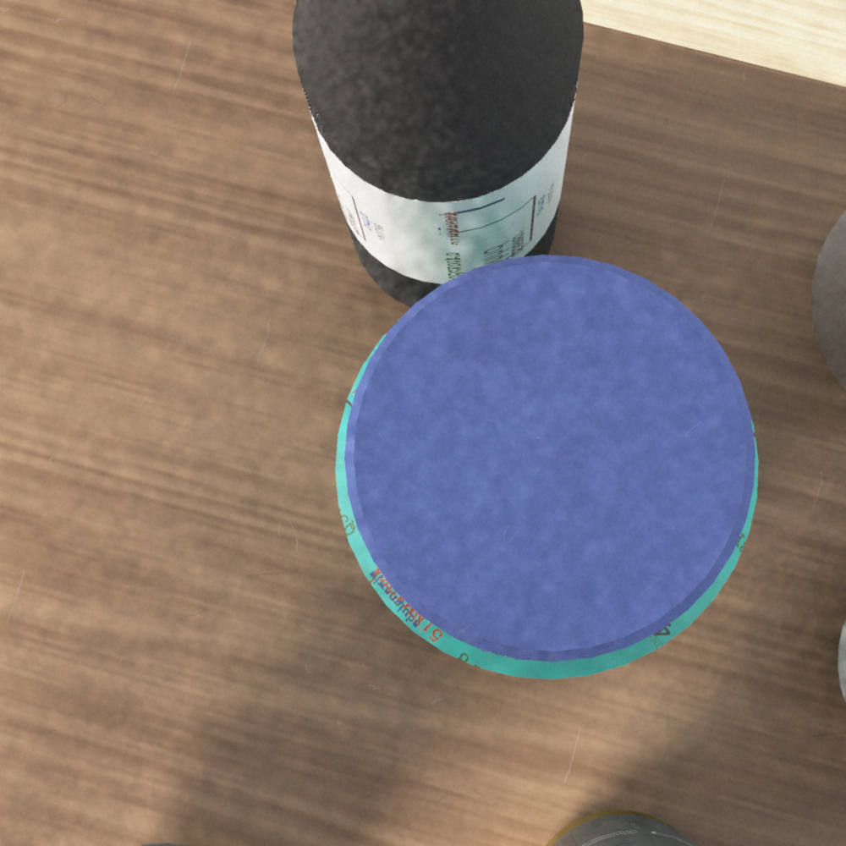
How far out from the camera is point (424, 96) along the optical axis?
11.99 inches

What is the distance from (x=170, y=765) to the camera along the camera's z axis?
0.445 m

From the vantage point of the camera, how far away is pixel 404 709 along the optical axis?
445 mm

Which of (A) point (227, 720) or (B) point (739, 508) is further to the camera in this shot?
(A) point (227, 720)

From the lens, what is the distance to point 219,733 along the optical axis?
446mm

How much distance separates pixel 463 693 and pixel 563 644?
5.62 inches

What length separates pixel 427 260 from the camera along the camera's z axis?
39.8 centimetres

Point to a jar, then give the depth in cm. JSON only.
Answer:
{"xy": [547, 467], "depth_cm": 31.2}

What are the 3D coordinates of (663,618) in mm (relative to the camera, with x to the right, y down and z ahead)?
(46, 38, 307)

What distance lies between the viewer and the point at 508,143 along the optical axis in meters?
0.322

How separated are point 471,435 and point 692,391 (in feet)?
0.144

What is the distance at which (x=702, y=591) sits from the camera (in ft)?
1.013

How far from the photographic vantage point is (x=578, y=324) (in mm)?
316

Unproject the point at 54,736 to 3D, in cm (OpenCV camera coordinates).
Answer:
(-10.3, 8.8, 44.8)

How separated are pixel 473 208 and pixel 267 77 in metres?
0.143

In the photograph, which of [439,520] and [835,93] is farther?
[835,93]

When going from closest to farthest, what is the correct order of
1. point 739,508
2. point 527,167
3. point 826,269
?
point 739,508 → point 527,167 → point 826,269

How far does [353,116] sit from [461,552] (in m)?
0.089
